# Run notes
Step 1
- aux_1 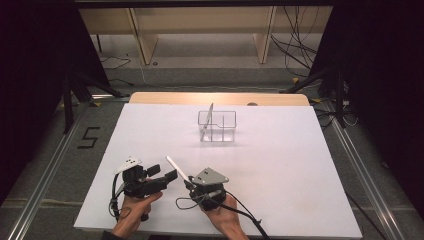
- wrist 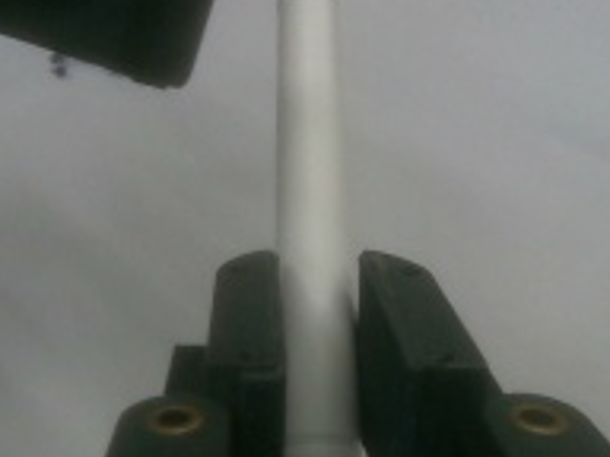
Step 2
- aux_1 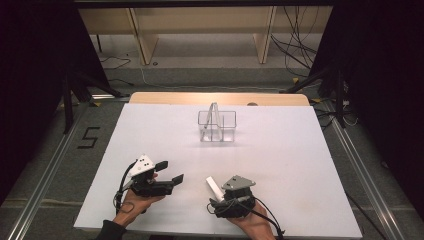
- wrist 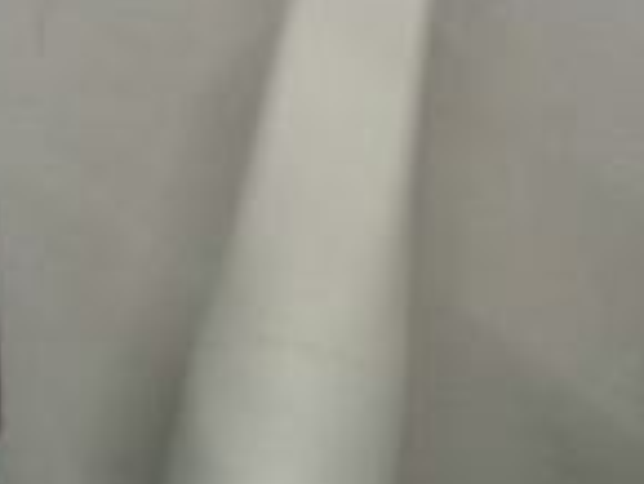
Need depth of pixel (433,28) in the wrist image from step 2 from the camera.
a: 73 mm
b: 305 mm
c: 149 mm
c
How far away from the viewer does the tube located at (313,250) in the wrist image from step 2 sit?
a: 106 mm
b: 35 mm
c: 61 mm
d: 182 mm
a
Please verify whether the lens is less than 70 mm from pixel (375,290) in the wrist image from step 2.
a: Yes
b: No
b
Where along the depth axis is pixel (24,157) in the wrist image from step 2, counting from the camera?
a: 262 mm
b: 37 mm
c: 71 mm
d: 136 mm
d
